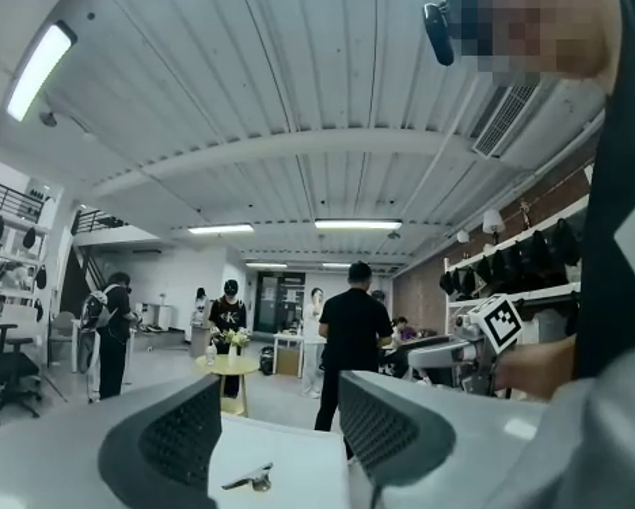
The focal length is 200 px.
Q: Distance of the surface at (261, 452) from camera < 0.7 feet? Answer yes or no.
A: no
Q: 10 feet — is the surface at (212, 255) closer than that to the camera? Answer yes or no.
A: no
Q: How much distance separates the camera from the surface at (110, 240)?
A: Its depth is about 12.4 feet.
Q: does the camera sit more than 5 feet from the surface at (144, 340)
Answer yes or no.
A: yes
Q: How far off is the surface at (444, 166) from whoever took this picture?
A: It's 7.2 feet away.
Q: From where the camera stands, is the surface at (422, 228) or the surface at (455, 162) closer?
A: The surface at (455, 162) sits closer.
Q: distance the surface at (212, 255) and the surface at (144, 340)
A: Approximately 8.0 feet.
